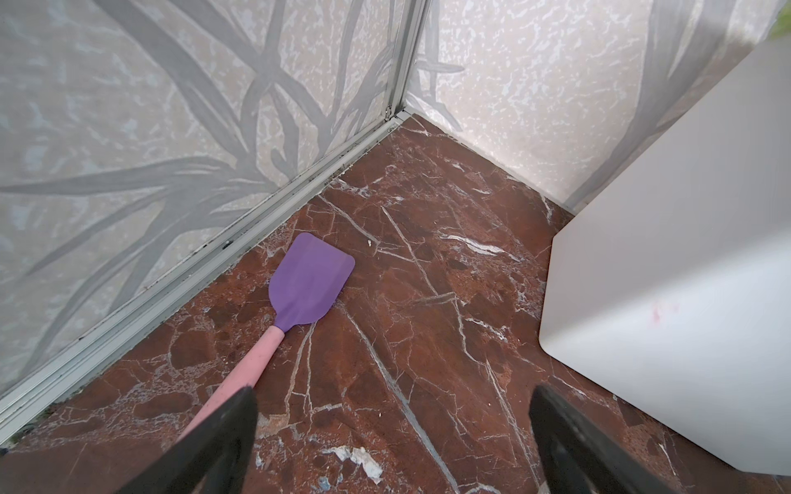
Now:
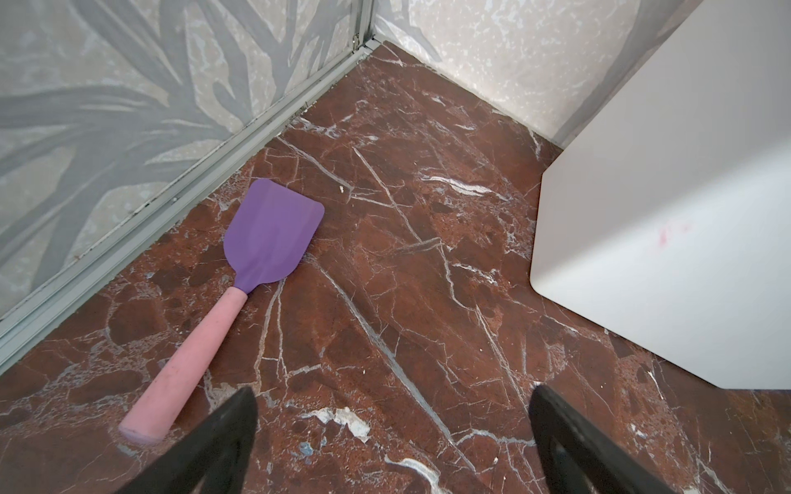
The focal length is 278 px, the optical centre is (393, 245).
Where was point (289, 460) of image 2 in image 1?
[308, 492]
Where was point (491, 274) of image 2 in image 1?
[501, 331]
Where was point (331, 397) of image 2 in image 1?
[349, 436]
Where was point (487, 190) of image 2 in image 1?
[500, 250]
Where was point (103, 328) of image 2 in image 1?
[166, 353]
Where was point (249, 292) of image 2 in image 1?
[286, 331]
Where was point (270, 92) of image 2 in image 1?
[314, 154]
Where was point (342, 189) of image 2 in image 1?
[370, 243]
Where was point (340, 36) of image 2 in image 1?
[375, 107]
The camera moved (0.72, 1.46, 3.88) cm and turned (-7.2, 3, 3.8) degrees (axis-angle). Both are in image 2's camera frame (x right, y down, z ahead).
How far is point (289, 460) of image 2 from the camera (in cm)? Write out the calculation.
In image 1: (308, 492)
Lens distortion: small, but non-square pixels can throw off triangulation
Estimated depth ≈ 20.3 cm
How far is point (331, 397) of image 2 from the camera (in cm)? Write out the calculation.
In image 1: (349, 436)
Lens distortion: small, but non-square pixels can throw off triangulation
Estimated depth ≈ 22.7 cm
